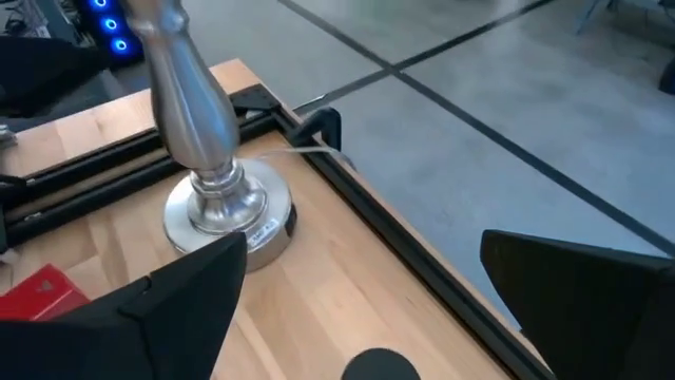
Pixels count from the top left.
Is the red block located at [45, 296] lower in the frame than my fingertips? yes
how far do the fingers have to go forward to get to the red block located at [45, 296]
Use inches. around 5.6 inches
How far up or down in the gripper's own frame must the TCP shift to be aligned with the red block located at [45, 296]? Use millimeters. down 132 millimeters
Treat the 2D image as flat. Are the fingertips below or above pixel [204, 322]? above
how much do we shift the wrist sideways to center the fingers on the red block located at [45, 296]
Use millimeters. left 258 millimeters
